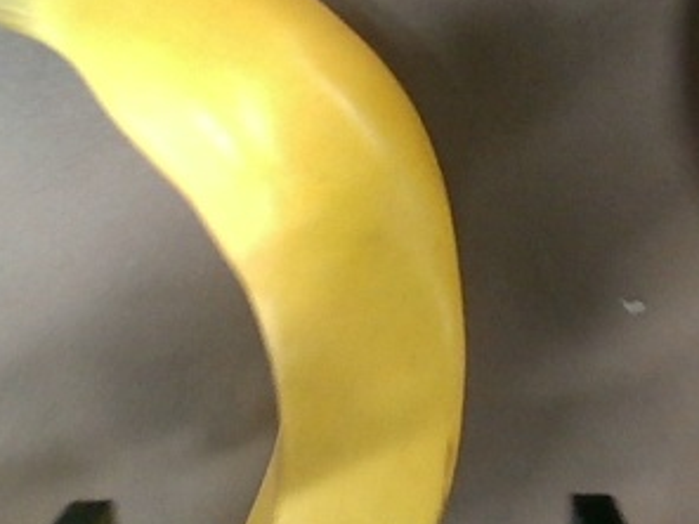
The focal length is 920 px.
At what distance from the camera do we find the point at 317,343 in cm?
15.0

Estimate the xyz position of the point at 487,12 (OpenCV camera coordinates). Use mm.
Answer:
(25, -44, 158)

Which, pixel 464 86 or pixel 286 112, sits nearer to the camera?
pixel 286 112

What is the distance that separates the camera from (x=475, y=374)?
7.54 inches

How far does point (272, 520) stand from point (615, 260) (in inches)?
3.21

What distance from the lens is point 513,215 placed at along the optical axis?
0.176 metres

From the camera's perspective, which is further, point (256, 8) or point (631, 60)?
point (631, 60)

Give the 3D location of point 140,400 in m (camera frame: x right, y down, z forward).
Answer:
(-0.042, 0.028, 0.193)

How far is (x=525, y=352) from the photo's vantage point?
0.621ft

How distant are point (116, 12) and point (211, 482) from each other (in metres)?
0.106

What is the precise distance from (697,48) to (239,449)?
0.403 ft

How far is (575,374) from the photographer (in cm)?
19.1

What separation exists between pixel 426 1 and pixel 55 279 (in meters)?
0.089

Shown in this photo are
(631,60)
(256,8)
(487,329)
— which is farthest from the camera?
(487,329)

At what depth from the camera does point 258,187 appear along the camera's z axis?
0.142 meters

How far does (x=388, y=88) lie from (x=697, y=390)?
0.100 meters

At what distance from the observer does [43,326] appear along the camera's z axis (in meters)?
0.185

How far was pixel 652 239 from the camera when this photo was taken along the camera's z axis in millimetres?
178

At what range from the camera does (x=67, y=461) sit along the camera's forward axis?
0.200 metres

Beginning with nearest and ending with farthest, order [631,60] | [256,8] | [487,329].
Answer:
[256,8] < [631,60] < [487,329]

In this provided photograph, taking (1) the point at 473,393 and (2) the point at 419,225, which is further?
(1) the point at 473,393

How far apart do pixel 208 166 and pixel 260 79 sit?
16 mm

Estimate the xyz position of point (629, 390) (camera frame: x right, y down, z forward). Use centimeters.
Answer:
(6.0, 2.7, 19.4)
